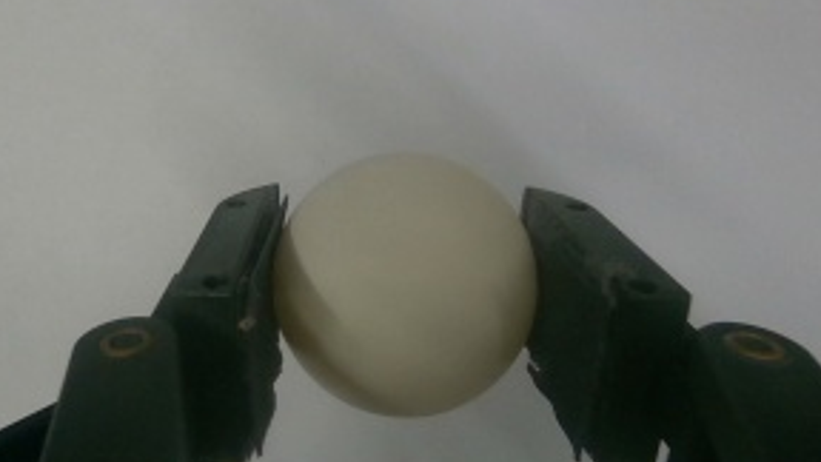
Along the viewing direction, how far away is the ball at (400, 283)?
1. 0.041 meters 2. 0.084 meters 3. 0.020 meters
2

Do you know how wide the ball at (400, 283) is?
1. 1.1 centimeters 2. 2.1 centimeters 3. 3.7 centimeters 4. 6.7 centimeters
3

